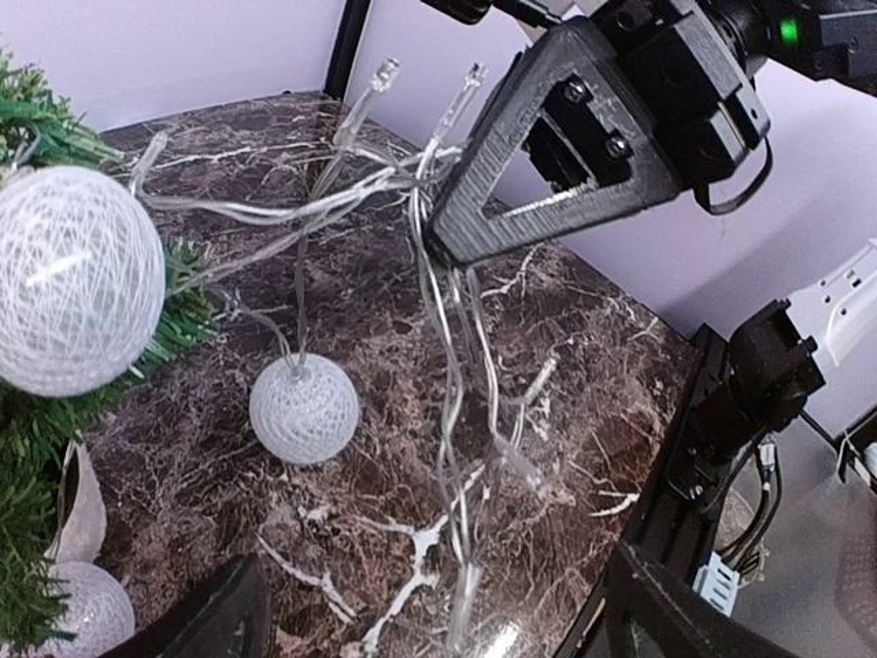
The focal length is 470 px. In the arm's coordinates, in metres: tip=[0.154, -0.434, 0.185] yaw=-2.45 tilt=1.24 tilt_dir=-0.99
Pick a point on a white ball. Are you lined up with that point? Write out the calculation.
White ball: at (80, 243)
Going straight down, the gripper lands at: (333, 654)
Gap right in the picture ≈ -0.082 m
Gap up in the picture ≈ 0.031 m
Picture right, in the arm's axes = (cos(yaw), sin(yaw)) = (cos(-2.45), sin(-2.45)) = (-0.770, -0.638)
Picture up, in the arm's axes = (-sin(yaw), cos(yaw)) = (0.638, -0.770)
Move = gap right × picture right + gap up × picture up = -0.082 × (-0.770, -0.638) + 0.031 × (0.638, -0.770) = (0.083, 0.028) m
Target = tip + move = (0.154, -0.434) + (0.083, 0.028) = (0.237, -0.406) m
Distance to move = √(0.083² + 0.028²) = 0.088 m
Lined up (within 0.02 m)? 0.088 ≥ 0.02, so no
